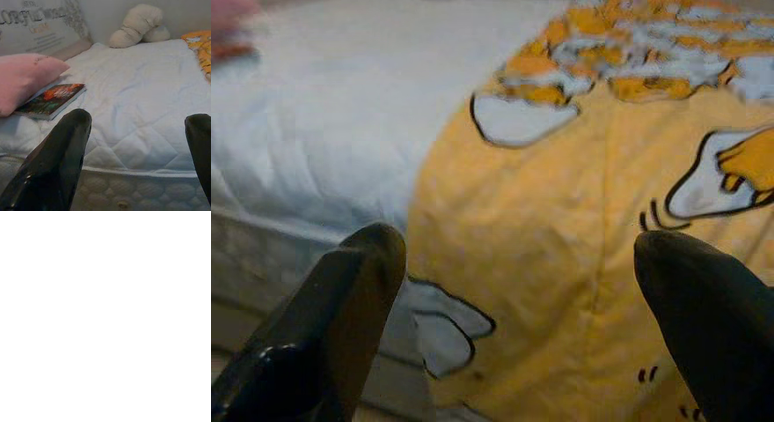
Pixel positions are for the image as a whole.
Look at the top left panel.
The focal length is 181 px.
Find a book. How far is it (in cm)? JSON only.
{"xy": [52, 100], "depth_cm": 57.7}
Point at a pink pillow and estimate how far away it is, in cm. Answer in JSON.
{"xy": [13, 81], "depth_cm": 54.7}
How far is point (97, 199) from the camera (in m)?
0.433
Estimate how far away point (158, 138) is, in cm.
38.9
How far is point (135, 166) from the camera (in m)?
0.383
